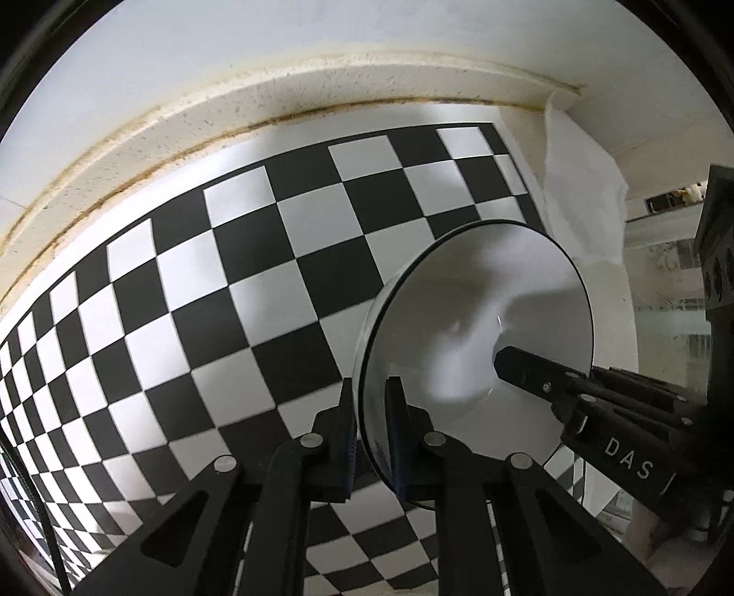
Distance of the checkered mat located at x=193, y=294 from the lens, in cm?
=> The camera is 15cm from the checkered mat located at x=193, y=294.
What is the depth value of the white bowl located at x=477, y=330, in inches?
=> That's 6in.
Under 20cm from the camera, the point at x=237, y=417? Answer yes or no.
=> yes
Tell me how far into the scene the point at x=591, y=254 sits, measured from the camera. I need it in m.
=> It's roughly 0.22m from the lens.
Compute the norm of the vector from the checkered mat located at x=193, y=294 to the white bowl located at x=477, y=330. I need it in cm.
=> They're about 17cm apart.
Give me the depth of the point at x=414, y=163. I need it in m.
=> 0.18m from the camera.
